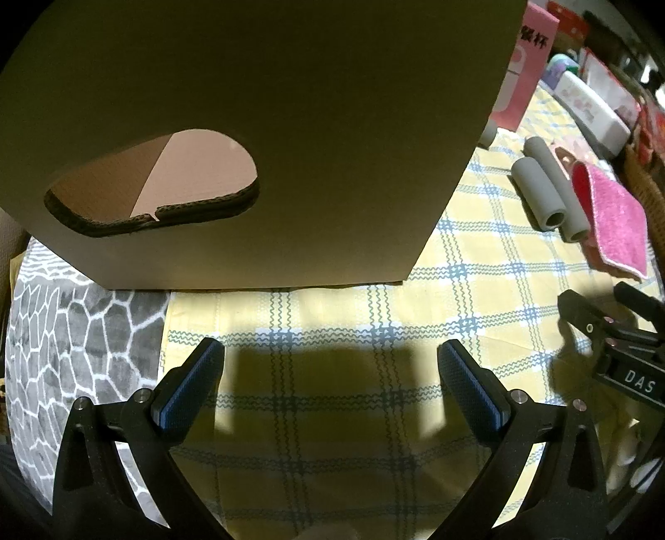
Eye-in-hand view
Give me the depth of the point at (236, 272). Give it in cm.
9.4
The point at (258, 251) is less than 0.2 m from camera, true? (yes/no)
yes
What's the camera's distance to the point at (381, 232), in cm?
7.8
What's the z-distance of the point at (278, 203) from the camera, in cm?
6.4
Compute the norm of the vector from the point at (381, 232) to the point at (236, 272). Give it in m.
0.056
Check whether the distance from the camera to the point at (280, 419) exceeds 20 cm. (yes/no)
no
